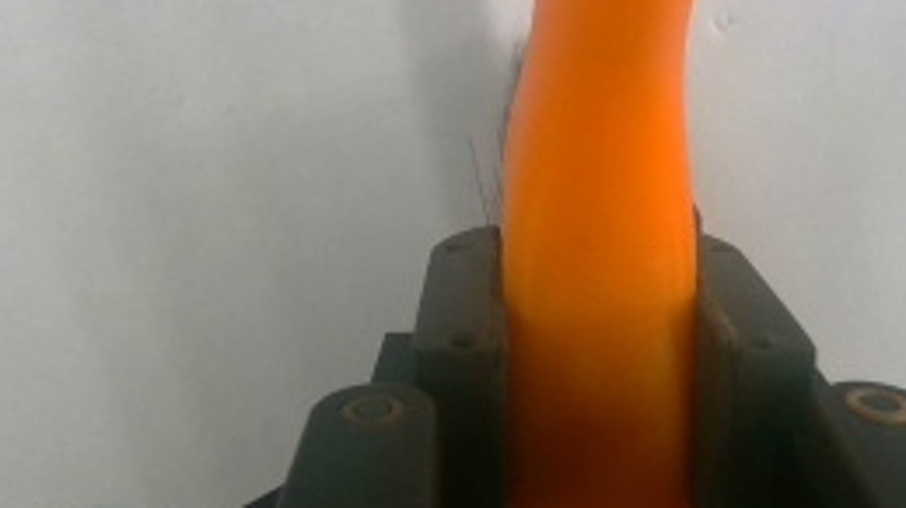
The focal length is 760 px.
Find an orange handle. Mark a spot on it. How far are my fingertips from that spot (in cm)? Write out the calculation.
Where the fingertips would meet: pixel (583, 345), depth ≈ 11.2 cm
Orange handle: pixel (599, 204), depth ≈ 7.5 cm
Ahead = object depth − fingertip depth = 7.5 − 11.2 = -3.7 cm
Right of the fingertips ≈ -0.1 cm
Down from the fingertips ≈ -1.6 cm
Distance = √(ahead² + right² + down²) = √((-3.7)² + (-0.1)² + (-1.6)²) = 4.0 cm
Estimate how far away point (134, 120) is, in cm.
14.7
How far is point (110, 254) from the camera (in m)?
0.152
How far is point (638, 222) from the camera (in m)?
0.076
